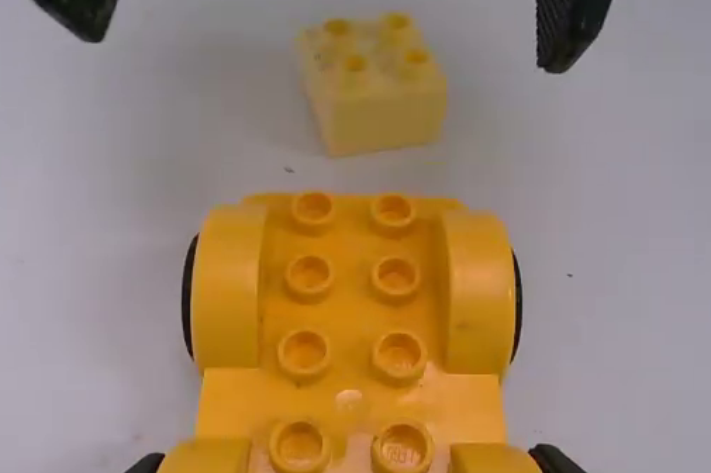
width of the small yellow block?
About 3.6 centimetres.
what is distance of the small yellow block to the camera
About 13.7 centimetres.
